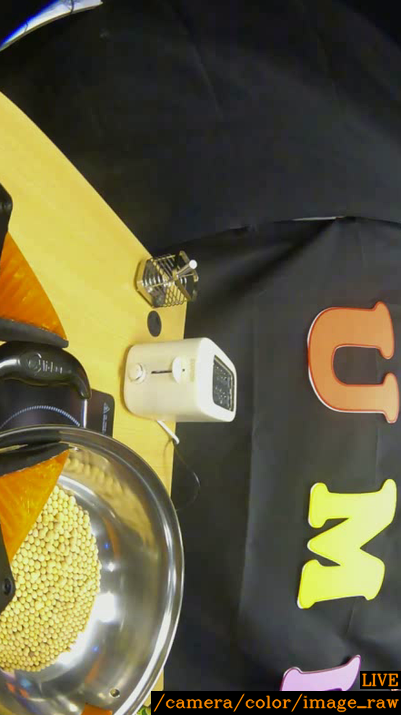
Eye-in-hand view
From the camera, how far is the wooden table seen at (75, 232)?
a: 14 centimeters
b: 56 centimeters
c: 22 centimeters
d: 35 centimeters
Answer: d: 35 centimeters
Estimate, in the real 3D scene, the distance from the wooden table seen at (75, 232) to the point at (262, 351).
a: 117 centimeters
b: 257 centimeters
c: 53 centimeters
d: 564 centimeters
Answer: c: 53 centimeters
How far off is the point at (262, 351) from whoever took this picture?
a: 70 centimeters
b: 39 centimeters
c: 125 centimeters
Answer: a: 70 centimeters
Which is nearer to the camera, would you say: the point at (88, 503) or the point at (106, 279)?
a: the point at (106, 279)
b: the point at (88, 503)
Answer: b: the point at (88, 503)
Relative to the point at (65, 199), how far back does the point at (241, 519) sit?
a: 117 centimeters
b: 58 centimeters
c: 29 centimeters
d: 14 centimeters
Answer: c: 29 centimeters
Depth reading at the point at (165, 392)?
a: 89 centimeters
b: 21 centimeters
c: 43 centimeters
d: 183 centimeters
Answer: c: 43 centimeters
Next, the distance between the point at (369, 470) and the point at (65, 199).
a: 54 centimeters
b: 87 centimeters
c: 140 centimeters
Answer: b: 87 centimeters
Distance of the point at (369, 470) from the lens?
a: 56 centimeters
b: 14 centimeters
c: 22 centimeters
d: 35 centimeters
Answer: a: 56 centimeters
